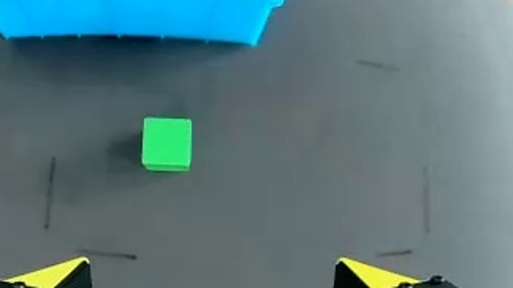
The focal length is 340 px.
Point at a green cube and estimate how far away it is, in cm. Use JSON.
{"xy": [167, 151], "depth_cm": 20.5}
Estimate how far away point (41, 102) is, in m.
0.228
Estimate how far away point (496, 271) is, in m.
0.242
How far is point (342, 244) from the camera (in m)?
0.233
